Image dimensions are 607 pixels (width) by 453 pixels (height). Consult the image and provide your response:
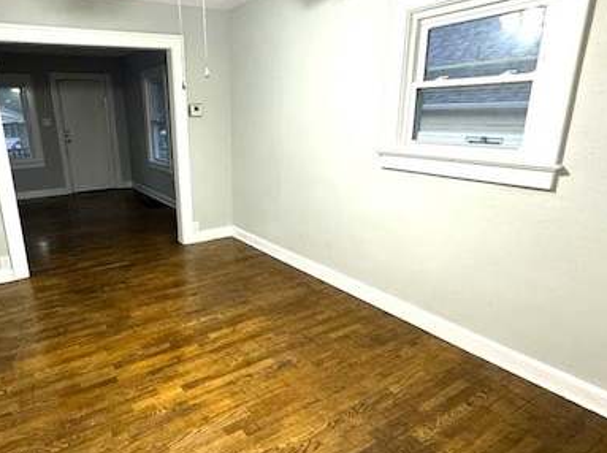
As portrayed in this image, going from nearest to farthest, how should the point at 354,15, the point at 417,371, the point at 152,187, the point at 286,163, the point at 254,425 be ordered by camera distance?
the point at 254,425 → the point at 417,371 → the point at 354,15 → the point at 286,163 → the point at 152,187

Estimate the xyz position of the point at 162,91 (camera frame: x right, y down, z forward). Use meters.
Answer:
(-2.05, -1.93, 5.67)

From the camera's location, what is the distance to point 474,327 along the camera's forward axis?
2554 millimetres

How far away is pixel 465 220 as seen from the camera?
2496mm

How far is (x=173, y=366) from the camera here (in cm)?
221

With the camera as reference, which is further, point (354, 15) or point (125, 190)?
point (125, 190)

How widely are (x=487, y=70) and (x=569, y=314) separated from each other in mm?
1301

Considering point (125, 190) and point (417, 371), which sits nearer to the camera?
point (417, 371)

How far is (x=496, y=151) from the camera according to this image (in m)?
2.33

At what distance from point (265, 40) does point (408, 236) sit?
2111 mm

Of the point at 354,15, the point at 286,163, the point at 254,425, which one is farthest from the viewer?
the point at 286,163

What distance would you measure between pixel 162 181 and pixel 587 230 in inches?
208

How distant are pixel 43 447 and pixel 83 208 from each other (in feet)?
15.4

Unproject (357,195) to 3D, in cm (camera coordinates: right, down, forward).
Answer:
(36, -22, 308)

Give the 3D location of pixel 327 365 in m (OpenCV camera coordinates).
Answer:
(0.11, 0.78, 2.34)

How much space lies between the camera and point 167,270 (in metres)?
3.53

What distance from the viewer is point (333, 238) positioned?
3.34 m

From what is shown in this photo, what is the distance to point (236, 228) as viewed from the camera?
4502mm

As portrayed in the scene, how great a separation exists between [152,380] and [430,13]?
2.55 meters

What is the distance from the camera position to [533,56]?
2.17m

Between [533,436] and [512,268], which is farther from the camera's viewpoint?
[512,268]

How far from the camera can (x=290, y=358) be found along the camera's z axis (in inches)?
93.4

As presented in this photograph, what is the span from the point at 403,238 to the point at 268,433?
1.55 metres
